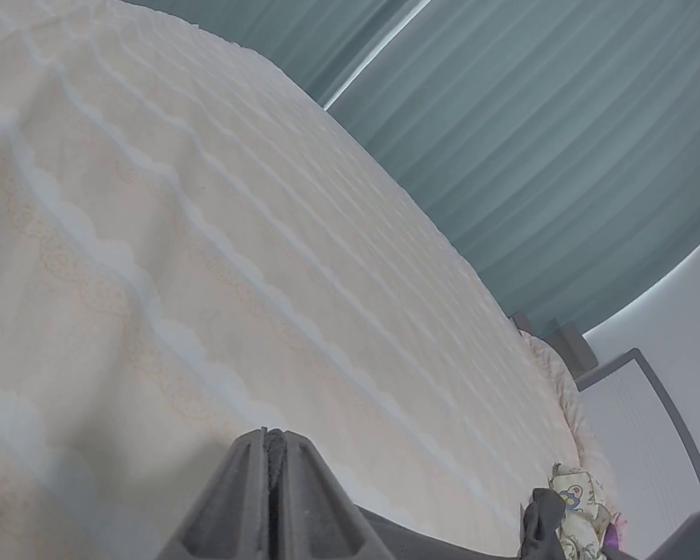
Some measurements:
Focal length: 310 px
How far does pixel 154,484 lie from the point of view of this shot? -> 8.4 cm.
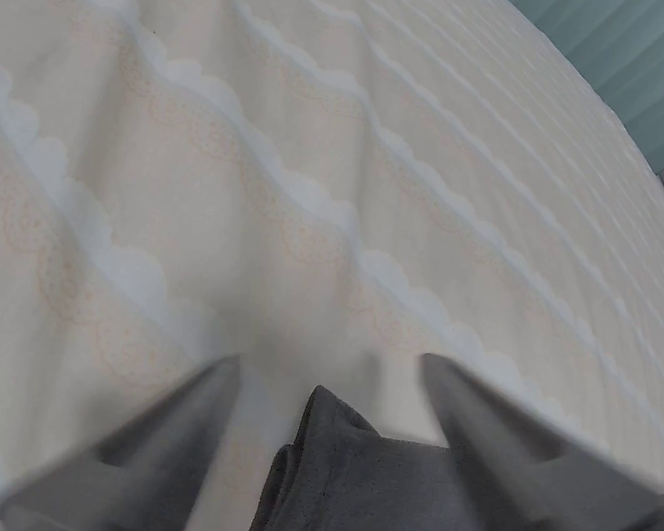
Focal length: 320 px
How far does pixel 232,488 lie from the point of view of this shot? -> 9.5 cm.
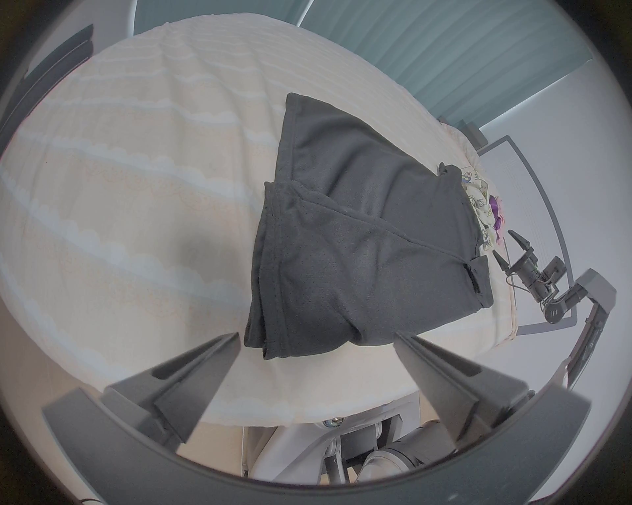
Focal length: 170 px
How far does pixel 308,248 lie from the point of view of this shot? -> 13.0 cm.
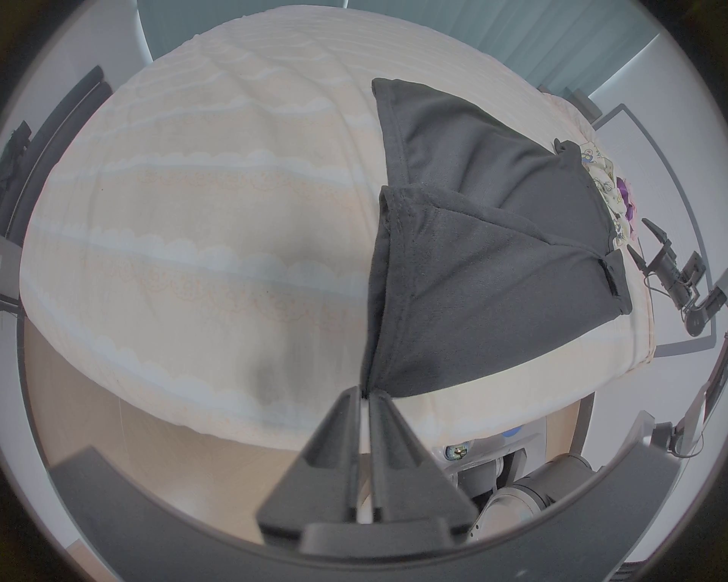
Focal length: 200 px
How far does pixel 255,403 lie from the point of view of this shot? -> 9.0 cm.
